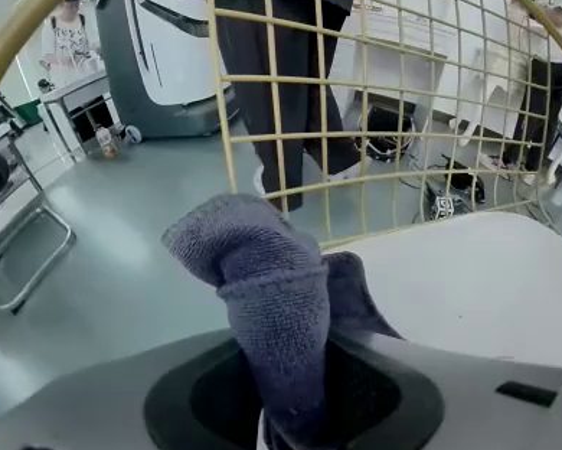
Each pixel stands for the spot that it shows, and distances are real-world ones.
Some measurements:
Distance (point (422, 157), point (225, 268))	144.3 cm.
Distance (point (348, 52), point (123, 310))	179.9 cm.
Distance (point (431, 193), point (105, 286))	137.7 cm.
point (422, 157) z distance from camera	114.1 cm.
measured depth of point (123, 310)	60.6 cm.
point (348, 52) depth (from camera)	115.9 cm.
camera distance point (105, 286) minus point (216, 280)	57.3 cm.
